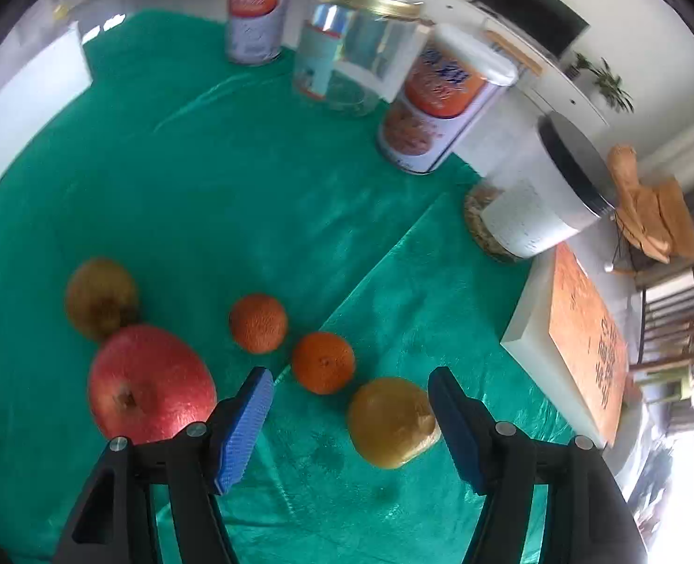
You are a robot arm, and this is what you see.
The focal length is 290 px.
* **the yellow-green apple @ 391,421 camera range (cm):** 13.3
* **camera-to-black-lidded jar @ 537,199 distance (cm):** 16.6
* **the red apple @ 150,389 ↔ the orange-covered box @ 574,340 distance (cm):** 31.0
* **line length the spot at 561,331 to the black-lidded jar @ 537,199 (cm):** 11.4
